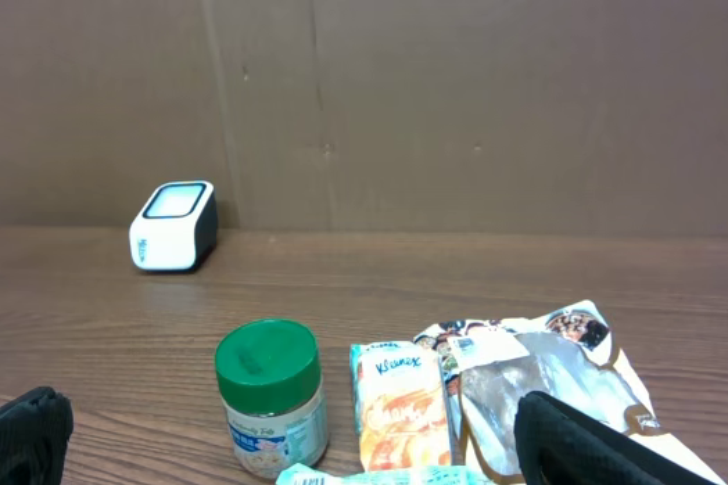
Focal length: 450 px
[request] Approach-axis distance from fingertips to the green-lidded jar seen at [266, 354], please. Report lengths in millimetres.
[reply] Approximately 152 mm.
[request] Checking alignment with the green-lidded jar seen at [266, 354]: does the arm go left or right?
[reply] Left.
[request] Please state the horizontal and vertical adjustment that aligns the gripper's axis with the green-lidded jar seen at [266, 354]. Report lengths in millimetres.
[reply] Left by 22 mm, down by 103 mm.
